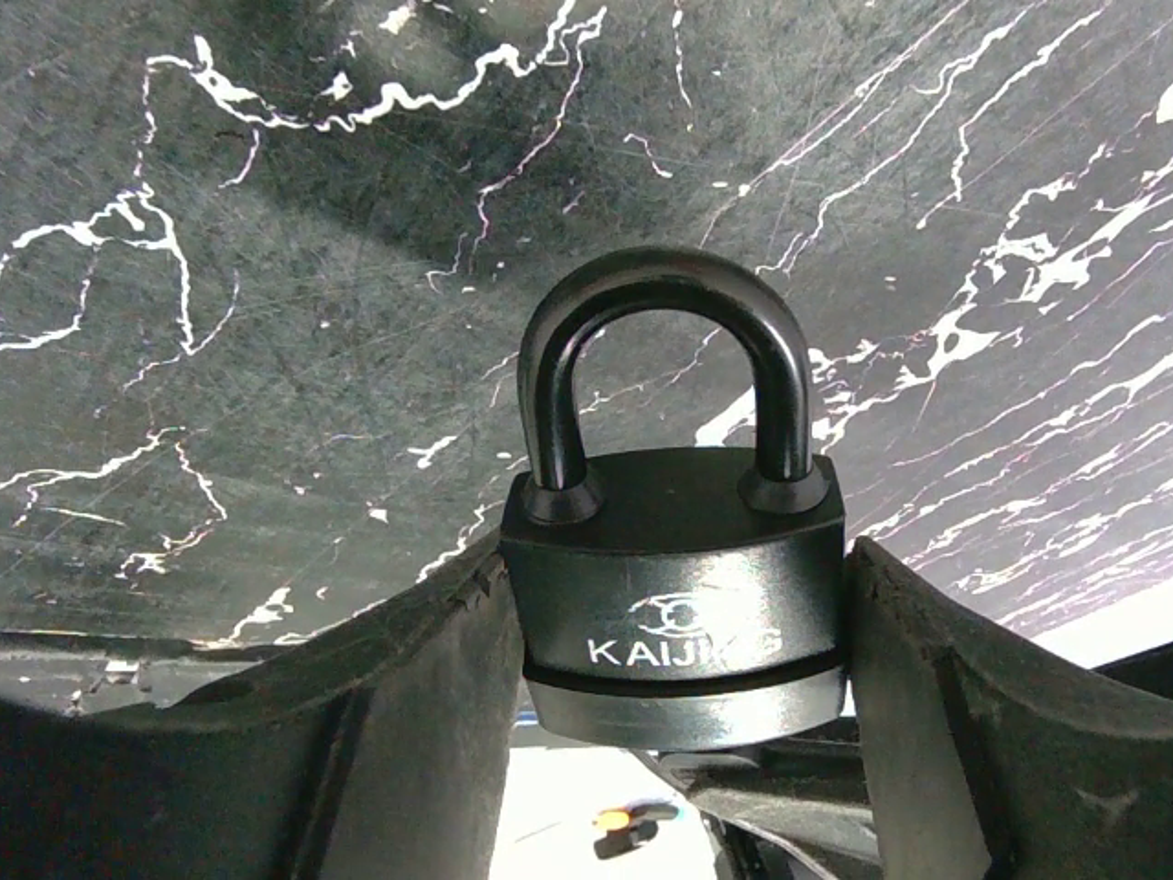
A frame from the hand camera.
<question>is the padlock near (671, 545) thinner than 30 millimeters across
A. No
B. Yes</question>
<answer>A</answer>
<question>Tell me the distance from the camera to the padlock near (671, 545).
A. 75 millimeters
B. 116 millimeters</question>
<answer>B</answer>
